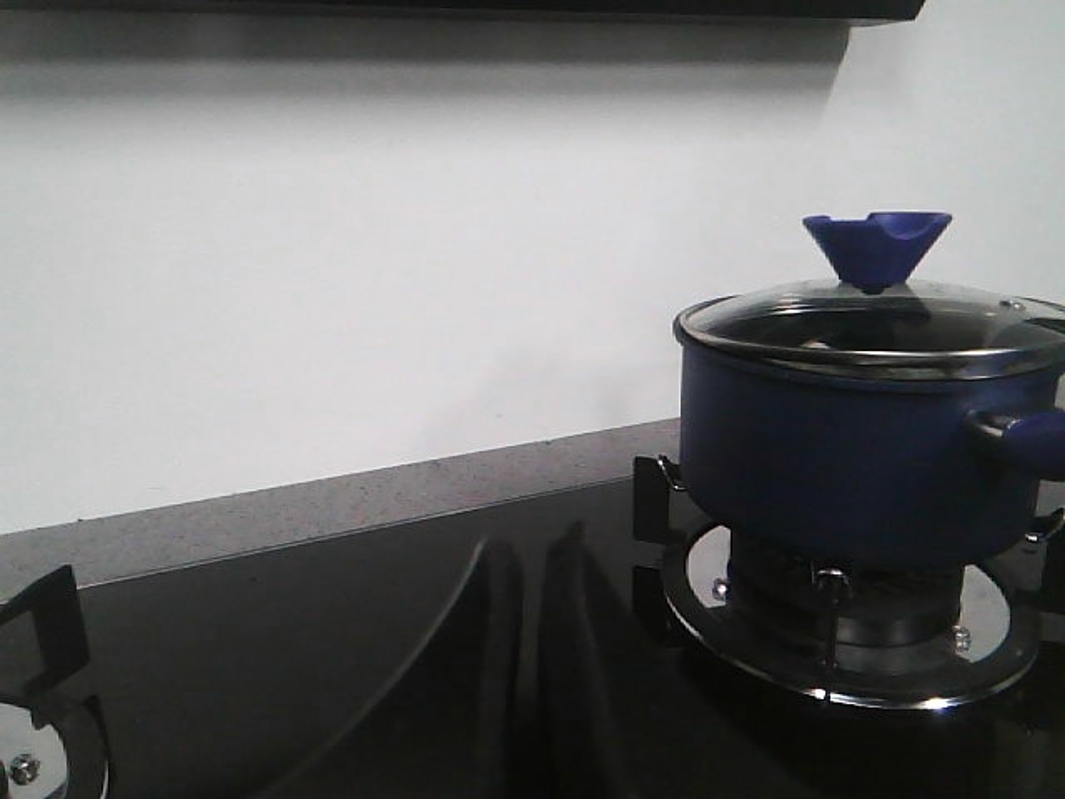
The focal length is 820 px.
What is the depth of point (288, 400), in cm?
56.4
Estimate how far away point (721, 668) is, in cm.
37.5
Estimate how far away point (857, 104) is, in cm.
68.1
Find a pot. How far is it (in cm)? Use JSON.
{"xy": [874, 425], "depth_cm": 31.1}
